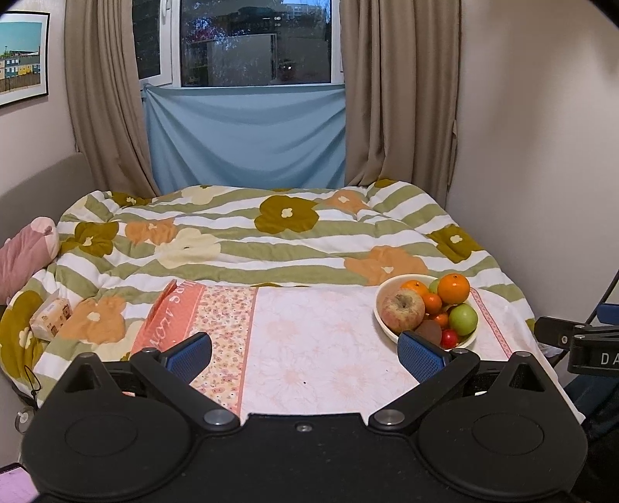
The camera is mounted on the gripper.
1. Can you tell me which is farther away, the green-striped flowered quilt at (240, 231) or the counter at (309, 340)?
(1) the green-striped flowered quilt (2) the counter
(1) the green-striped flowered quilt
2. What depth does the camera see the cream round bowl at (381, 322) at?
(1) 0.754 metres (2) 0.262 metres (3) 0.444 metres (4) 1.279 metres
(3) 0.444 metres
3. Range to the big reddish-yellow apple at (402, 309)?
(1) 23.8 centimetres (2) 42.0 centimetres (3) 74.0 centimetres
(2) 42.0 centimetres
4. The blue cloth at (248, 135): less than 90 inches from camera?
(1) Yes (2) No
(1) Yes
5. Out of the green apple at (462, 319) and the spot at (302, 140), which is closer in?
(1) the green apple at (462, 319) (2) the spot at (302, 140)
(1) the green apple at (462, 319)
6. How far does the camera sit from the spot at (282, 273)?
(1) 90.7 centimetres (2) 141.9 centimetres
(1) 90.7 centimetres
